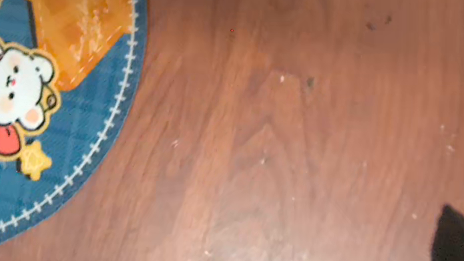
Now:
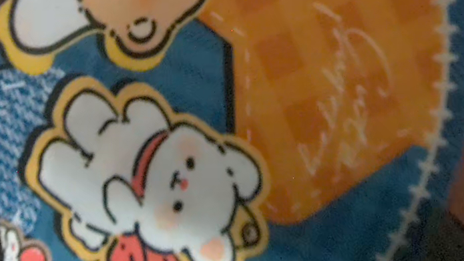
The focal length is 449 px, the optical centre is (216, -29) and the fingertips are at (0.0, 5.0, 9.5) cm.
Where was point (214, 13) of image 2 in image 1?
out of view
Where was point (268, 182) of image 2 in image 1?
[57, 69]
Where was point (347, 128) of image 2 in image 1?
[92, 32]
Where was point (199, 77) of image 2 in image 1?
[16, 21]
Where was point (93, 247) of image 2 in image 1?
out of view
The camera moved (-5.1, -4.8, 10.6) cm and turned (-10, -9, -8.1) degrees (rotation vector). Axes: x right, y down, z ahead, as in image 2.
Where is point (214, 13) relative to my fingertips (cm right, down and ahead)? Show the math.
In image 1: out of view, so can't triangulate
Estimated depth ≈ 10.0 cm
Right of the camera = (x − centre x) × depth ÷ focal length = (214 − 216) × 10.0 ÷ 449 = 0.0 cm
Down from the camera = (y − centre y) × depth ÷ focal length = (13 − (-29)) × 10.0 ÷ 449 = 0.9 cm
From the fingertips = (right, down, depth) − fingertips = (0.0, 0.9, 10.0) − (0.0, 5.0, 9.5) = (0.0, -4.1, 0.5) cm
If I closed now, would that point be between the fingertips? no
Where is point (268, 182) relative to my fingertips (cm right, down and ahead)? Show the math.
In image 1: (57, 69)
Lens distortion: small
With the camera's turn undone = (57, 69) rotated by (10, 9, 8.1) degrees = (129, -30)
Parallax in y = -30 − 182 = -212 px
Pixels from centre = -30 − (-29) = -1 px
Depth = (focal length × move down − pixels from centre × move ahead) ÷ parallax = (449 × (-4.8) − (-1) × 10.6) ÷ (-212) = (-2155.2 − (-10.6)) ÷ (-212) = -2144.6 ÷ (-212) = 10.1 cm
Right of the camera ≈ 1.2 cm
Down from the camera ≈ 4.4 cm
From the fingertips = (right, down, depth) − fingertips = (1.2, 4.4, 10.1) − (0.0, 5.0, 9.5) = (1.2, -0.6, 0.6) cm
If I closed now, would that point be between the fingertips? maybe
